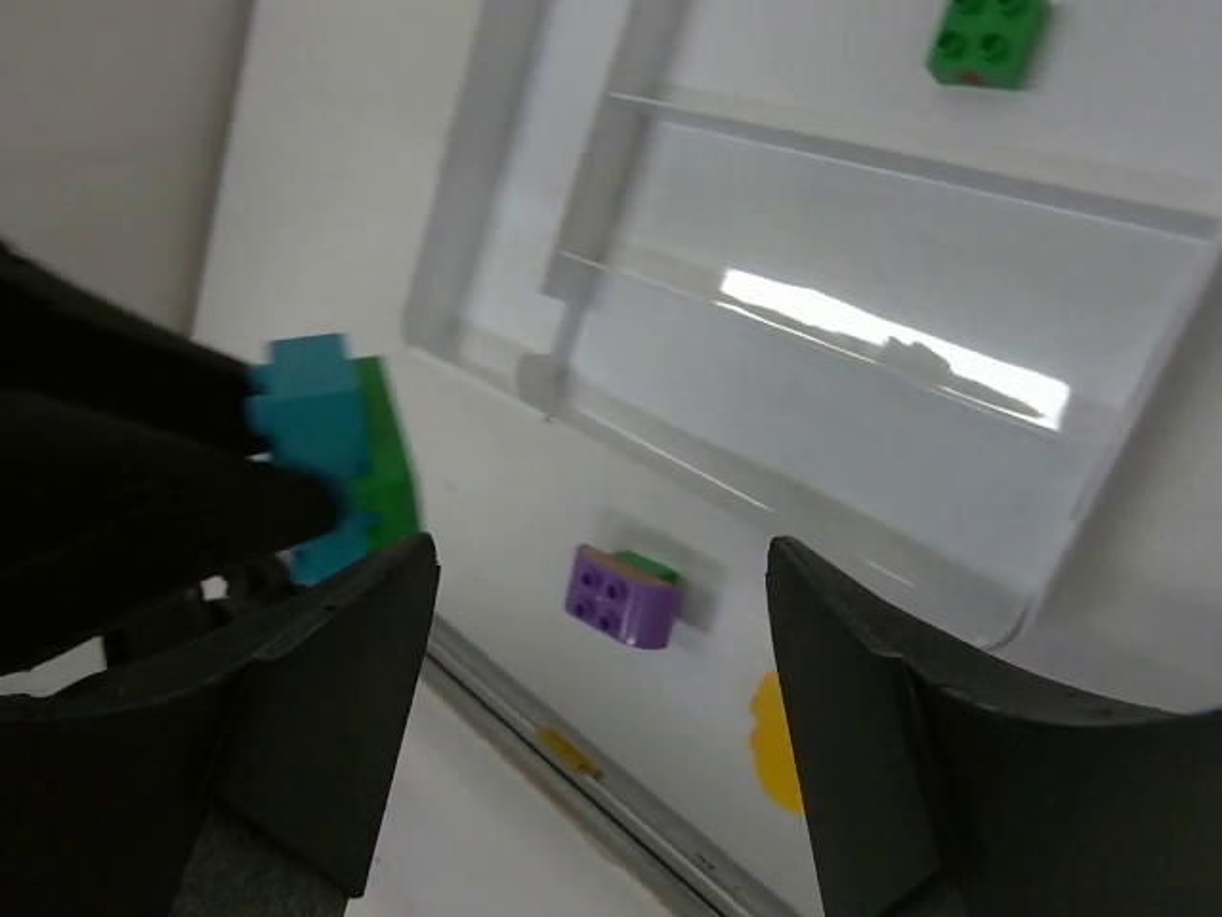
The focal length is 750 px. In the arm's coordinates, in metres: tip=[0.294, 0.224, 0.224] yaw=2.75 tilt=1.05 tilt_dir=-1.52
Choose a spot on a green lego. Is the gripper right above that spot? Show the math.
Green lego: at (986, 39)
Spot straight below the gripper: (910, 511)
Offset right in the image: about 0.037 m
Offset up in the image: about 0.177 m
Image right, in the arm's axes = (cos(yaw), sin(yaw)) = (cos(2.75), sin(2.75)) = (-0.924, 0.382)
Image up, in the arm's axes = (-sin(yaw), cos(yaw)) = (-0.382, -0.924)
Move = offset right * image right + offset up * image up = 0.037 * (-0.924, 0.382) + 0.177 * (-0.382, -0.924) = (-0.102, -0.149) m
New position = tip + move = (0.294, 0.224) + (-0.102, -0.149) = (0.192, 0.075) m
Distance to move = sqrt((-0.102)^2 + (-0.149)^2) = 0.181 m
Lined up (within 0.02 m)? 0.181 >= 0.02, so no
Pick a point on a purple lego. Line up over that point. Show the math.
Purple lego: at (625, 602)
Spot straight below the gripper: (910, 511)
Offset right in the image: about -0.123 m
Offset up in the image: about -0.046 m
Image right, in the arm's axes = (cos(yaw), sin(yaw)) = (cos(2.75), sin(2.75)) = (-0.924, 0.382)
Image up, in the arm's axes = (-sin(yaw), cos(yaw)) = (-0.382, -0.924)
Move = offset right * image right + offset up * image up = -0.123 * (-0.924, 0.382) + (-0.046) * (-0.382, -0.924) = (0.131, -0.004) m
New position = tip + move = (0.294, 0.224) + (0.131, -0.004) = (0.425, 0.220) m
Distance to move = sqrt(0.131^2 + (-0.004)^2) = 0.131 m
Lined up before moving (within 0.02 m)? 0.131 >= 0.02, so no
